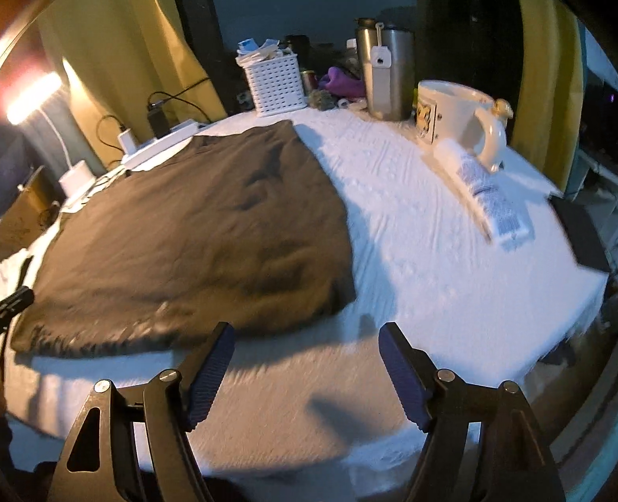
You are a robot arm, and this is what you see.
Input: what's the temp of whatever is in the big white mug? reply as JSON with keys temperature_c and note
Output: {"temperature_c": null, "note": "can't tell temperature from a photo, and the mug's contents aren't visible"}
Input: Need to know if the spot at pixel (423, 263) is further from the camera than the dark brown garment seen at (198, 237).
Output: No.
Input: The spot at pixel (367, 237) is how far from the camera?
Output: 0.178 m.
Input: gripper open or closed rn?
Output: Open, nothing between the fingers
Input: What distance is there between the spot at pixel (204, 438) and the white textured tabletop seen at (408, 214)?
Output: 0.215 m.
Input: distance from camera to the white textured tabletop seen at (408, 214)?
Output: 0.188 m.
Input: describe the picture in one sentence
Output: A gripper is held over a white-covered table with a dark brown cloth item spread on it, and a mug, a metal canister, a white basket, a plastic pack and a lit lamp around the edges.
